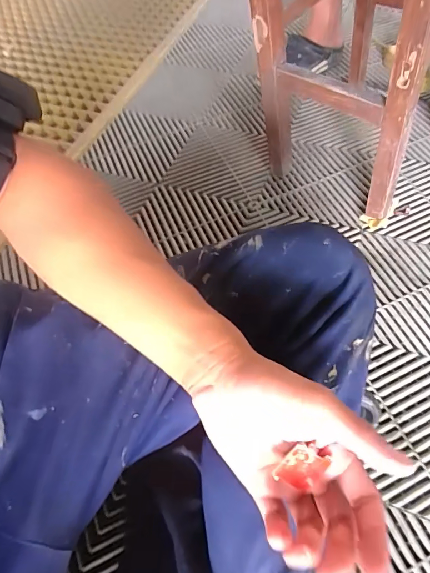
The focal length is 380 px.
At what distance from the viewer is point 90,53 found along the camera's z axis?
3.806ft

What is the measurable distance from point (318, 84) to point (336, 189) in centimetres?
21.8

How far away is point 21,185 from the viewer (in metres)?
0.312

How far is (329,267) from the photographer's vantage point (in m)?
0.307

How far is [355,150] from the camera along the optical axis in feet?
2.462

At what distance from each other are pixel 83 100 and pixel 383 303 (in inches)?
35.43

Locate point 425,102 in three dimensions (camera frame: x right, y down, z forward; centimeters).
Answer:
(46.4, -40.2, 78.3)

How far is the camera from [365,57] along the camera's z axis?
72.6 centimetres

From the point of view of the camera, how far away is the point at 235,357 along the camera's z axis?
25.1 cm

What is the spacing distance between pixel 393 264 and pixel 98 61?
1.021m

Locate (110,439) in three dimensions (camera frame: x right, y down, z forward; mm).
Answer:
(-78, 120, 313)

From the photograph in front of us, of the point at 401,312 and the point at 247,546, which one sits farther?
the point at 401,312

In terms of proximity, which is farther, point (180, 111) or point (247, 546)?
point (180, 111)

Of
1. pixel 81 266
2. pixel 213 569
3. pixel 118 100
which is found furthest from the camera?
pixel 118 100

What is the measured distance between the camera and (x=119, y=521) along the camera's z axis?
0.466 m

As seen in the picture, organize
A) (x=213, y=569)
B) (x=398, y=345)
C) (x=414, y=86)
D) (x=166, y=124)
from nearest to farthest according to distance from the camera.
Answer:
(x=213, y=569) → (x=414, y=86) → (x=398, y=345) → (x=166, y=124)

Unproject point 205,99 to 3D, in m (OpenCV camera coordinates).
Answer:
(-0.014, -0.456, 0.942)

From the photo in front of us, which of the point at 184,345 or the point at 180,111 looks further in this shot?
the point at 180,111

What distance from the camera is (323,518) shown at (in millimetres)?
244

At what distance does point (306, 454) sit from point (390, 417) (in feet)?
0.979

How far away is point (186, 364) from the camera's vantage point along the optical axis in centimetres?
26.5

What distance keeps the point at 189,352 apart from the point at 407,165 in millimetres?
649

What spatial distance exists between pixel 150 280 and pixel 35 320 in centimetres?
17.1
